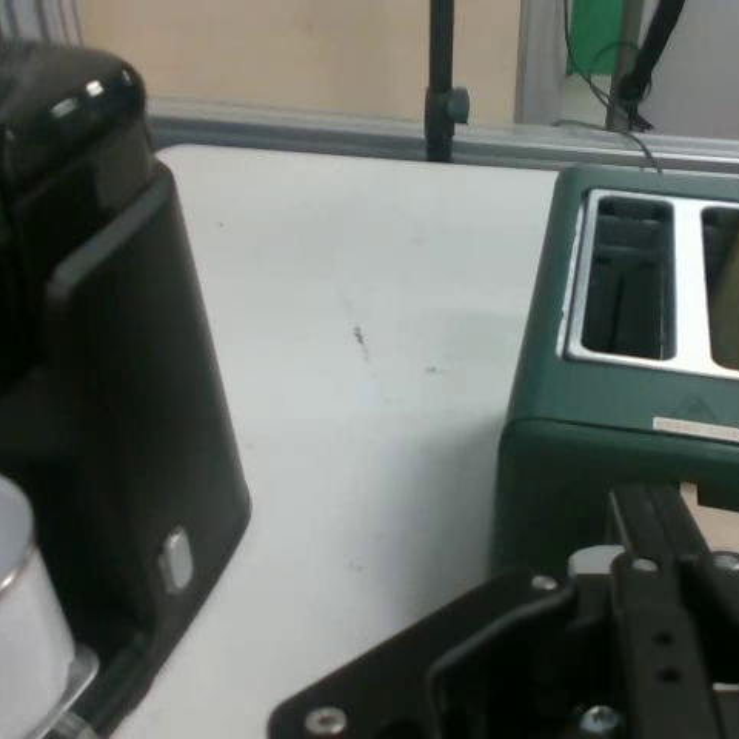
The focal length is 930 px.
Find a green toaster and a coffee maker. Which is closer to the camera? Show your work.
Green toaster: pixel (692, 447), depth: about 30.1 cm
Coffee maker: pixel (107, 387), depth: about 33.6 cm
Comparison: 30.1 < 33.6
Closer to the camera: green toaster
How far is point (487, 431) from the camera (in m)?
0.548
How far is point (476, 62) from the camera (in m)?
1.045
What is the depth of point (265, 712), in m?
0.396
